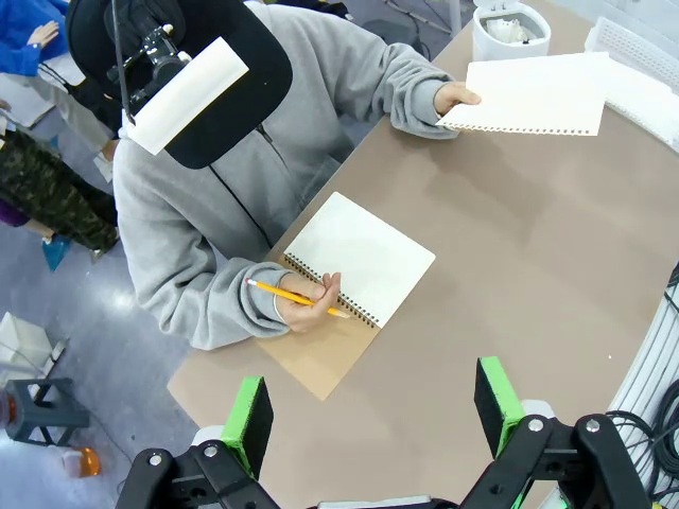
viewer distance to the notebook at 362,256: 0.61 m
shallower of the surface at 589,384 and the surface at 140,365: the surface at 589,384
the surface at 140,365 to the notebook at 362,256 dist: 1.49 m
distance from camera to the surface at 46,77: 1.11 m
the surface at 589,384 / the surface at 407,89 distance: 0.54 m
